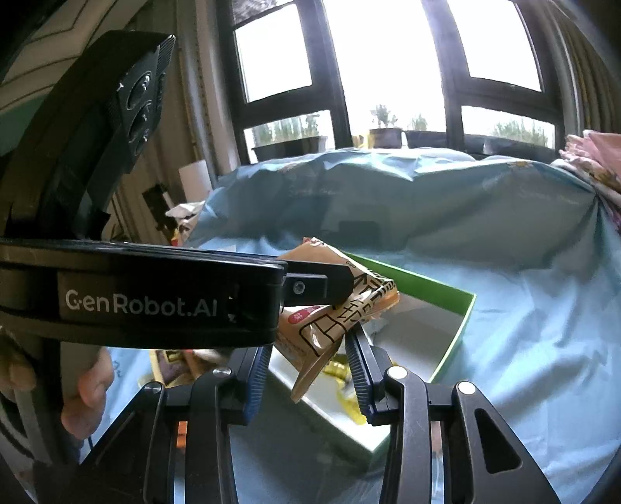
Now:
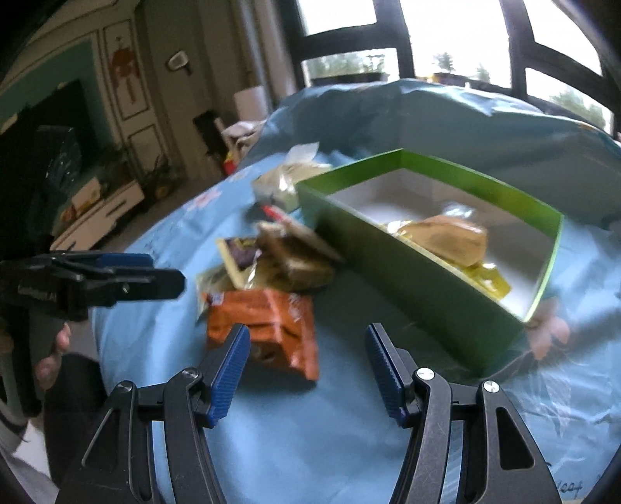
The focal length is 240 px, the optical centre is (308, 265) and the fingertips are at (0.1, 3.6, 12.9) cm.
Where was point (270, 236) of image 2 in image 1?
[189, 352]
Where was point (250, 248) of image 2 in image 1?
[175, 361]
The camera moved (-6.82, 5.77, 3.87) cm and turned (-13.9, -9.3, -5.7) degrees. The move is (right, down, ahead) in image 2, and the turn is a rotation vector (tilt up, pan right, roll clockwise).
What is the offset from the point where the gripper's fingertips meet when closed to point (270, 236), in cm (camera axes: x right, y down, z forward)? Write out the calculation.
Match in image 1: (189, 352)
Lens distortion: too large to triangulate
Depth by eye ≈ 25.2 cm
Right of the camera = (x - centre x) * depth / focal length = (270 - 308) * 25.2 / 240 = -4.0 cm
Down from the camera = (y - centre y) * depth / focal length = (236 - 265) * 25.2 / 240 = -3.0 cm
From the fingertips = (right, down, depth) - fingertips = (-4.0, -3.0, 25.2) - (0.1, 3.6, 12.9) = (-4.1, -6.6, 12.3) cm
Between the fingers? no
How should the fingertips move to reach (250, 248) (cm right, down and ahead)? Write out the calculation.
Match in image 1: (175, 361)
Lens distortion: too large to triangulate
Depth by eye ≈ 25.4 cm
Right of the camera = (x - centre x) * depth / focal length = (250 - 308) * 25.4 / 240 = -6.1 cm
Down from the camera = (y - centre y) * depth / focal length = (248 - 265) * 25.4 / 240 = -1.8 cm
From the fingertips = (right, down, depth) - fingertips = (-6.1, -1.8, 25.4) - (0.1, 3.6, 12.9) = (-6.2, -5.4, 12.5) cm
Between the fingers? no
